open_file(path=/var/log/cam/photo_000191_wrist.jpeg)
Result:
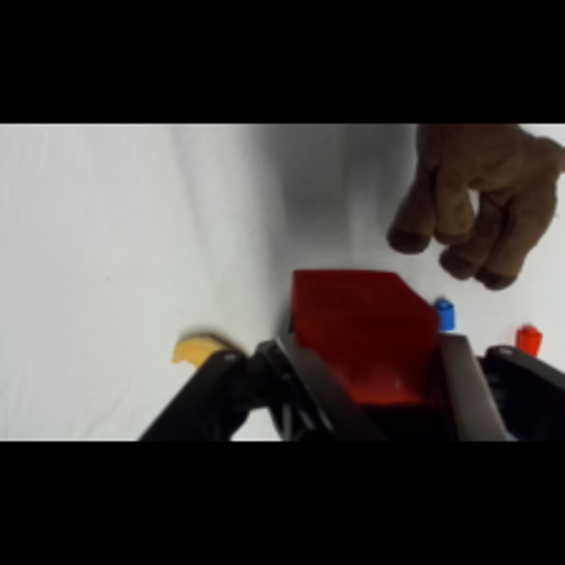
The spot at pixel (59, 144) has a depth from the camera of 287 mm.
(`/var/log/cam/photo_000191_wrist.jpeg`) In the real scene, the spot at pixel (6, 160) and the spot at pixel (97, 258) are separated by 120 mm, point to point.
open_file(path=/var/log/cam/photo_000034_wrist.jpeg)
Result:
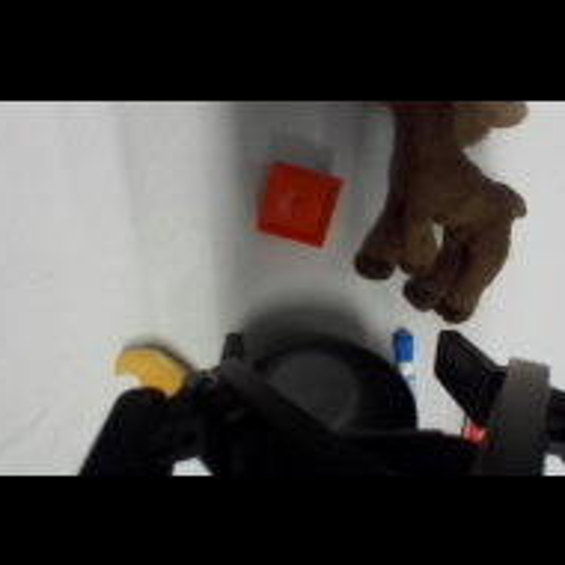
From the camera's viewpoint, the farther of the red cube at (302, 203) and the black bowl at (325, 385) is the black bowl.
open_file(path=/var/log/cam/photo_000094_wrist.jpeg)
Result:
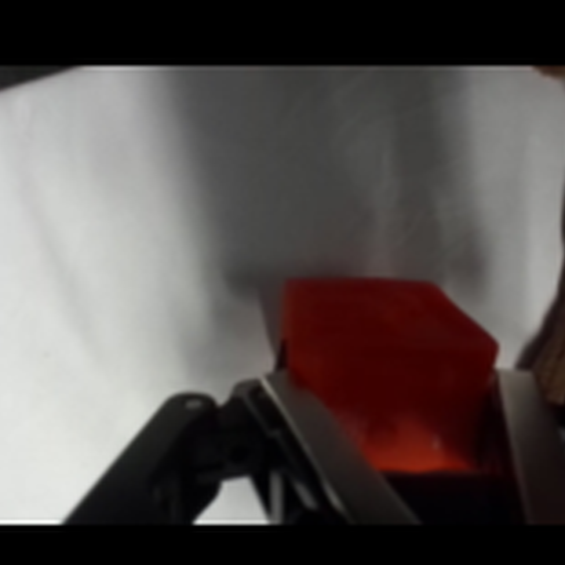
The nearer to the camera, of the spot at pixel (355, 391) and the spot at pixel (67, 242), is the spot at pixel (355, 391).
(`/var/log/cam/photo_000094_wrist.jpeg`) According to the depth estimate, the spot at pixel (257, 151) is 166 mm from the camera.
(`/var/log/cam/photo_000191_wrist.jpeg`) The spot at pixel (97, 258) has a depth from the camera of 319 mm.
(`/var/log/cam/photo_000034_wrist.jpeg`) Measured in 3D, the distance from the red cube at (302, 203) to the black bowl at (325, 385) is 191 mm.
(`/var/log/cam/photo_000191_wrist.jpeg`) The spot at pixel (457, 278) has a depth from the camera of 285 mm.
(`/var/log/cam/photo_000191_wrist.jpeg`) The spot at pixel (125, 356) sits 351 mm from the camera.
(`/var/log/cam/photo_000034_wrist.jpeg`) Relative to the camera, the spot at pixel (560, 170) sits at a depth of 341 mm.
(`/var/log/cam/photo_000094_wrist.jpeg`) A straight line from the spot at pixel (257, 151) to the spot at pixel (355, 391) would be 99 mm long.
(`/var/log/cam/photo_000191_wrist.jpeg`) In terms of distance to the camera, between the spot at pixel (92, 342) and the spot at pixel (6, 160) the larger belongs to the spot at pixel (92, 342).
